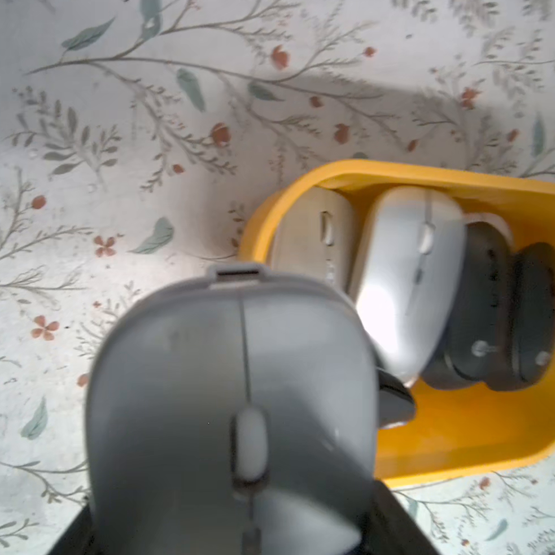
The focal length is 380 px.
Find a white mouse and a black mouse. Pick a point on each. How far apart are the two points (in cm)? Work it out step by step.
White mouse: pixel (406, 270), depth: about 18.9 cm
Black mouse: pixel (459, 365), depth: about 21.4 cm
Gap in the image plane: about 6.4 cm
Depth gap = 21.4 - 18.9 = 2.5 cm
Total distance = sqrt(gap in the image plane^2 + depth gap^2) = sqrt(6.4^2 + 2.5^2) = 6.9 cm
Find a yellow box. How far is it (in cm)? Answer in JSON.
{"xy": [478, 431], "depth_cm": 25.7}
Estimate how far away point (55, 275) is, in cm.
20.6
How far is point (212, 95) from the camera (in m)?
0.21
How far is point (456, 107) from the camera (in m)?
0.25
